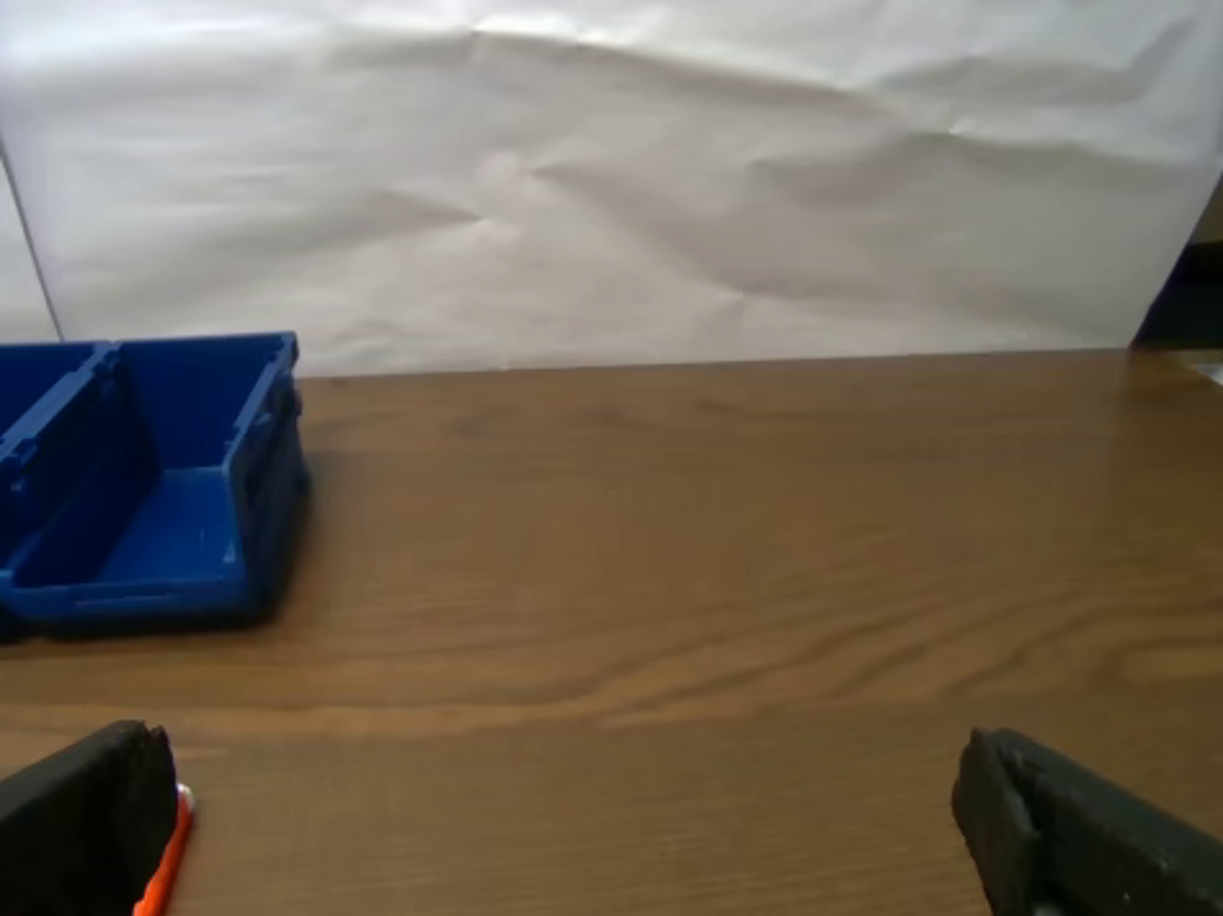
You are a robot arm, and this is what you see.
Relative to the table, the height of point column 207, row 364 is 7 centimetres.
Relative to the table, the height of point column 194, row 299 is 7 centimetres.
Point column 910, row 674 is 0 centimetres above the table.
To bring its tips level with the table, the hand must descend 17 centimetres.
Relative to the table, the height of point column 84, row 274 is 9 centimetres.
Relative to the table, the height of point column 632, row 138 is 16 centimetres.
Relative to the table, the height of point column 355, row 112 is 18 centimetres.
